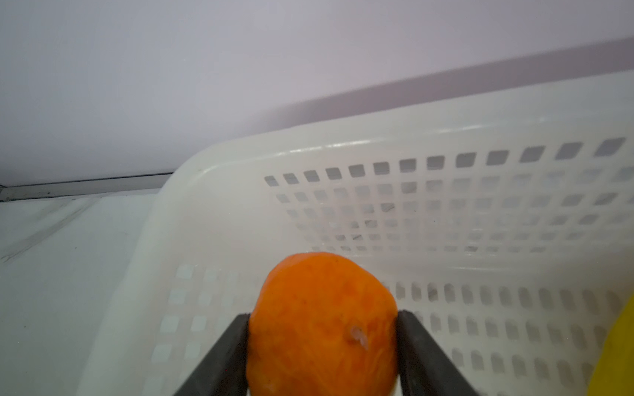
The orange ball at column 317, row 352 sits 7.6 cm from the camera.
The white basket at column 472, row 128 sits 8.7 cm from the camera.
Pixel column 153, row 267 sits 11.2 cm from the camera.
Pixel column 417, row 287 sits 16.3 cm from the camera.
Pixel column 69, row 367 sits 24.5 cm from the camera.
